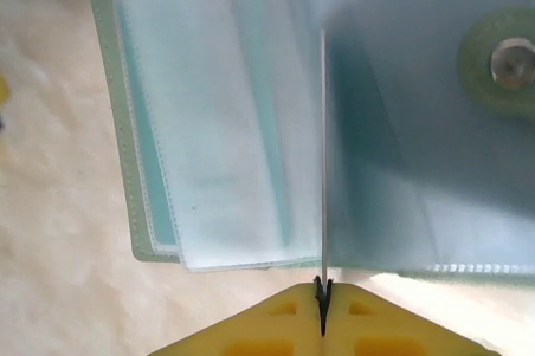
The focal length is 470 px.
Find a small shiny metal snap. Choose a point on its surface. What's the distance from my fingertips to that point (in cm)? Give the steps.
Where the fingertips would meet: pixel (325, 310), depth ≈ 9.3 cm
Small shiny metal snap: pixel (515, 59), depth ≈ 11.3 cm
Ahead = object depth - fingertip depth = 11.3 - 9.3 = 2.0 cm
Right of the fingertips ≈ 4.7 cm
Down from the fingertips ≈ -5.4 cm
Distance = sqrt(ahead^2 + right^2 + down^2) = sqrt(2.0^2 + 4.7^2 + (-5.4)^2) = 7.4 cm
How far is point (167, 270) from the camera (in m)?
0.19
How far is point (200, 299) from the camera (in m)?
0.18
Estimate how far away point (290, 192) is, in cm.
14.8
